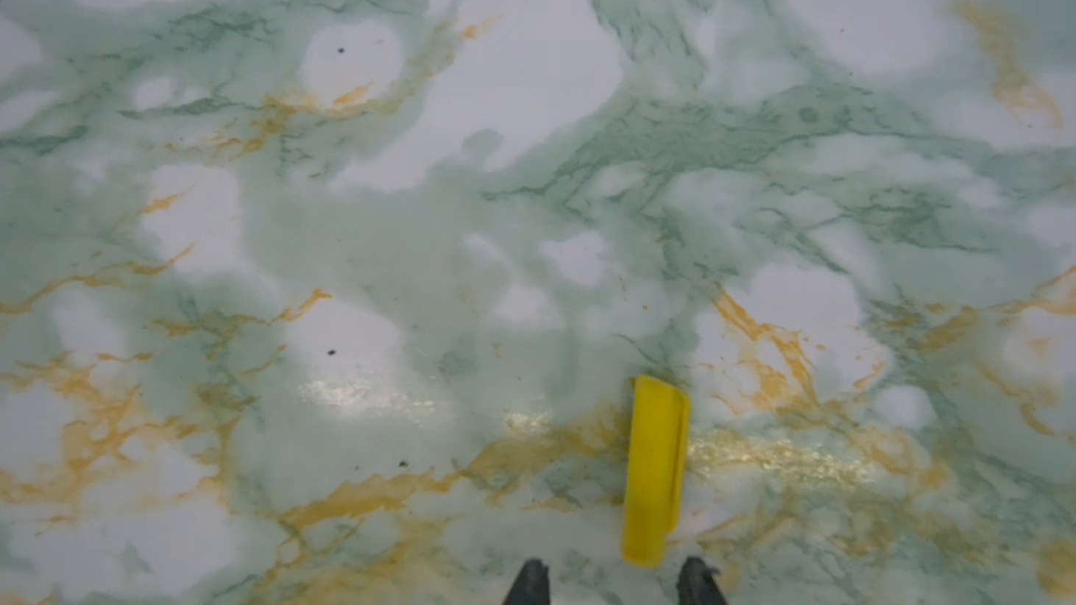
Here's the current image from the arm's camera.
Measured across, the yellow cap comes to 0.5 inches.
